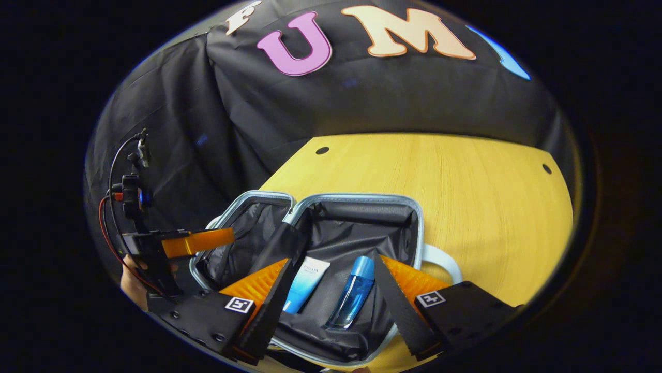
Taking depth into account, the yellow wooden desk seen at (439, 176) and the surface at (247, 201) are 22.6 in apart.
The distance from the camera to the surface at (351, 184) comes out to 18.1 in.
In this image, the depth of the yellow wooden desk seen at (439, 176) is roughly 14.7 in.
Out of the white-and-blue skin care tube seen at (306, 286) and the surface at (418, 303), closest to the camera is the surface at (418, 303).
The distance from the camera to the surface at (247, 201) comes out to 19.1 in.
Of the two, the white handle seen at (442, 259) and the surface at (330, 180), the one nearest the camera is the white handle seen at (442, 259).
